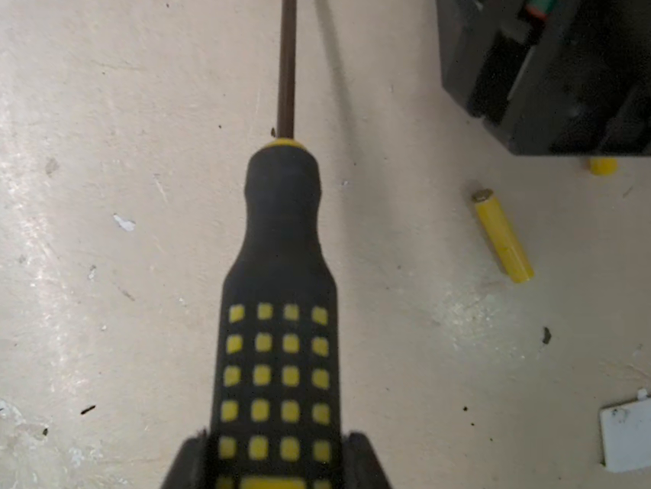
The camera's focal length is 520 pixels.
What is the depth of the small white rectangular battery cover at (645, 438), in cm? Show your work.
Actual size: about 3.9 cm
Opposite edges: (641, 389), (648, 467)
Size in the image = sqrt((648 - 641)^2 + (467 - 389)^2) = 78 px
Depth = focal length * actual size / size in the image = 520 * 3.9 / 78 = 26.0 cm
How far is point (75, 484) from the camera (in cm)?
22.8
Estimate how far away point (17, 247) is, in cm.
20.8
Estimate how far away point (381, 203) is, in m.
0.227
